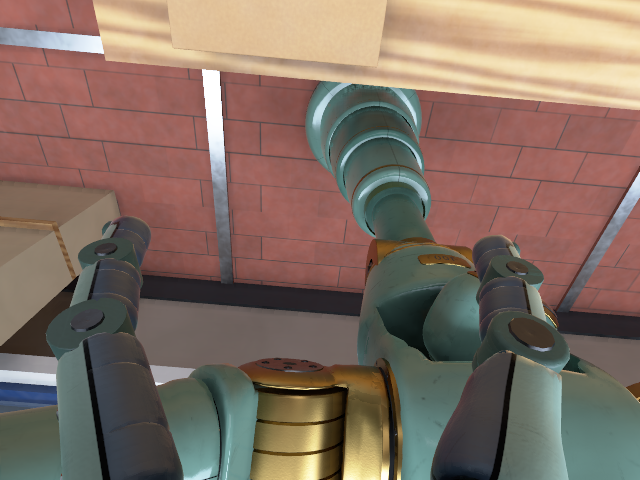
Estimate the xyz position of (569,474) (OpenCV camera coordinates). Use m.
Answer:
(0.144, 0.135, 0.192)

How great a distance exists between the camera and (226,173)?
5.320 feet

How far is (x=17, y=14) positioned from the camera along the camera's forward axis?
1.321 meters

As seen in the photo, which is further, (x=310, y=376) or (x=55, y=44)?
(x=55, y=44)

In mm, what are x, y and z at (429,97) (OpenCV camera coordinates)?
(469, -611, 1426)

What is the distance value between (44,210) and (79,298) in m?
1.831

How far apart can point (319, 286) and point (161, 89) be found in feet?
4.161

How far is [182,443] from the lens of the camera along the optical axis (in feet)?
0.593

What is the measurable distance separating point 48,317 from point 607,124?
276.6 cm

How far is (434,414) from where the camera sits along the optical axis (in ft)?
0.711

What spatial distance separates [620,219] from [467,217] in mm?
749

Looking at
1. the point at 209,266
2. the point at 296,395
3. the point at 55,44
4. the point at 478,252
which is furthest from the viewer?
the point at 209,266

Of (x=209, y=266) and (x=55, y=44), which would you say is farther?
(x=209, y=266)

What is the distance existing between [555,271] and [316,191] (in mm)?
1412

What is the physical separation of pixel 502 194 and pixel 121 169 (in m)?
1.881

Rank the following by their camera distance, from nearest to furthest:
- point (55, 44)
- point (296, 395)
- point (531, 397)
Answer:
point (531, 397), point (296, 395), point (55, 44)

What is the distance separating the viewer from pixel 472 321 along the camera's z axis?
28.1cm

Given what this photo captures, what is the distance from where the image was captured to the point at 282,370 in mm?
248

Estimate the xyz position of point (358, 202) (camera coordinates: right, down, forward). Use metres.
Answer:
(0.080, -0.078, 0.694)

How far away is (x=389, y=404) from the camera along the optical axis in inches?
9.56

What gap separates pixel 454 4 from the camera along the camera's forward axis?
1.736ft

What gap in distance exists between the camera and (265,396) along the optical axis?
22.6cm

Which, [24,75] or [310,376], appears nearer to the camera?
[310,376]
